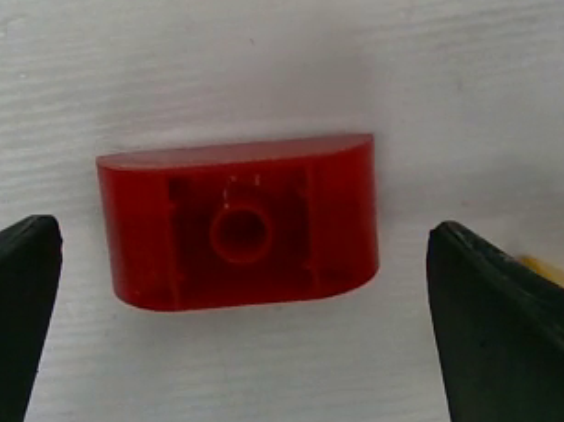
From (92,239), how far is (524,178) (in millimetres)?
105

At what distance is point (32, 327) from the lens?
133mm

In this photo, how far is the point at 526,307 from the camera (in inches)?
3.83

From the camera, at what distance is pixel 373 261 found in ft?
0.544

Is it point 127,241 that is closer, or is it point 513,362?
point 513,362

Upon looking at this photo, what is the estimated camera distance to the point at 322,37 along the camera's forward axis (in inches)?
6.34

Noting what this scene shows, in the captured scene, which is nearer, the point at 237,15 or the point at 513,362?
the point at 513,362

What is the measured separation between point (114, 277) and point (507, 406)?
0.091 m

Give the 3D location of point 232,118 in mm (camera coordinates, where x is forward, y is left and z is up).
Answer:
(166, 12, 22)

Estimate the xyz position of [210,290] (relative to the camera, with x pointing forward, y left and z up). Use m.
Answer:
(0.155, 0.015, -0.017)

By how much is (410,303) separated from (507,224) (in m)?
0.031

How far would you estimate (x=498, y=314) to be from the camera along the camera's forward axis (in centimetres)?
10.3

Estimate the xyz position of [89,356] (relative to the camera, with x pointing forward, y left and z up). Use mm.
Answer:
(182, 48, -36)

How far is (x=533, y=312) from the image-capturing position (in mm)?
96

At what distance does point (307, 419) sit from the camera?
191 mm

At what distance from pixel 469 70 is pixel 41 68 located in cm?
9.8

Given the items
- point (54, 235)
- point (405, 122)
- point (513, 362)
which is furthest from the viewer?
point (405, 122)

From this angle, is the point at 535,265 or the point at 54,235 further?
the point at 535,265

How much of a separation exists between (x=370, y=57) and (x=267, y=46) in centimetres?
2.4

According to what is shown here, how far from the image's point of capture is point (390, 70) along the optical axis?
16.4cm

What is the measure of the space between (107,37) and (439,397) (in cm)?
12.3

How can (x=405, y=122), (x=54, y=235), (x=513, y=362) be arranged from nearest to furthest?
(x=513, y=362) < (x=54, y=235) < (x=405, y=122)

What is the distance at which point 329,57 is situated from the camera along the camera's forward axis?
0.534 feet
